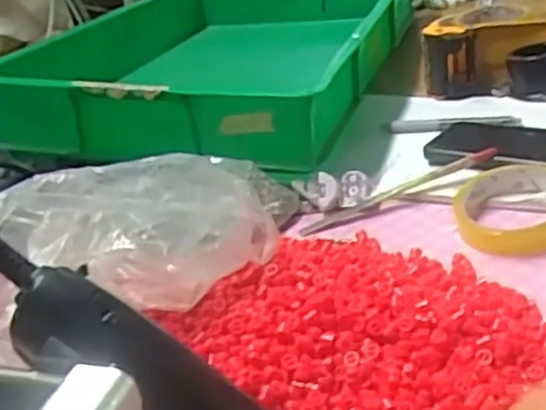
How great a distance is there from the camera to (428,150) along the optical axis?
653 mm

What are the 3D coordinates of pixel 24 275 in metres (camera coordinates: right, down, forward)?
(-0.105, 0.030, 0.312)

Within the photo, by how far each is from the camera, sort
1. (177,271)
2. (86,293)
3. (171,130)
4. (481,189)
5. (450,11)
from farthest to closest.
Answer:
(450,11) > (171,130) > (481,189) > (177,271) > (86,293)

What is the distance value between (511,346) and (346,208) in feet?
0.795

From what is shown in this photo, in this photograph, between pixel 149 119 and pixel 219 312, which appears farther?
pixel 149 119

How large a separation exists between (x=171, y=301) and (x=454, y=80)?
1.523 feet

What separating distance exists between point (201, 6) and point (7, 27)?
2.510 ft

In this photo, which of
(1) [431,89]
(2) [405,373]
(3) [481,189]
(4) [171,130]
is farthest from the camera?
(1) [431,89]

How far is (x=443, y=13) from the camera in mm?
1171

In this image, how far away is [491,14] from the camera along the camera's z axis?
85.9 cm

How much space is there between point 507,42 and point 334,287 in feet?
1.554

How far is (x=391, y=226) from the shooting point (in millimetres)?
585

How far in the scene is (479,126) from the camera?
67.3cm

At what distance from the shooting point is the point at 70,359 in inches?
11.56

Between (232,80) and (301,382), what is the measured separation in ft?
2.672

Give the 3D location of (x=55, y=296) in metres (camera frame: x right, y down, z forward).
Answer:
(-0.089, 0.038, 0.304)

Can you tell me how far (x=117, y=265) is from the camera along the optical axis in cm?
48.9

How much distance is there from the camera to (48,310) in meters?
0.302

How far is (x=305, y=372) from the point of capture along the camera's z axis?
0.412 m

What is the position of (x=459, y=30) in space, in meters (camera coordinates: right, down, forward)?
(0.212, -0.199, 0.804)

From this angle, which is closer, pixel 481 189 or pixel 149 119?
pixel 481 189
